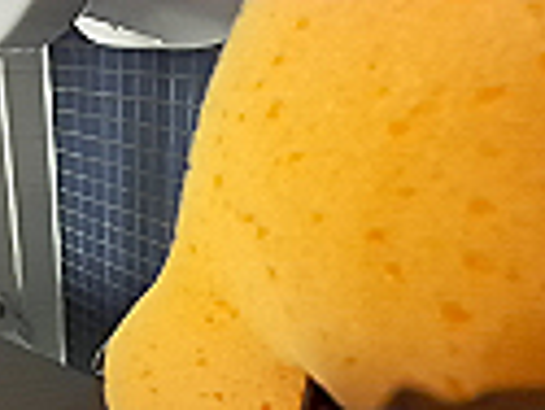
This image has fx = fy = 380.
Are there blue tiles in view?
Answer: Yes, there is an area of small blue tiles with pale grid lines.
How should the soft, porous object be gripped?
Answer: Gently, squeezing it only lightly.
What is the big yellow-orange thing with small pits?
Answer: It looks like a sponge.
Depth to the spot located at <128, 163>, please.
Answer: approx. 844 millimeters
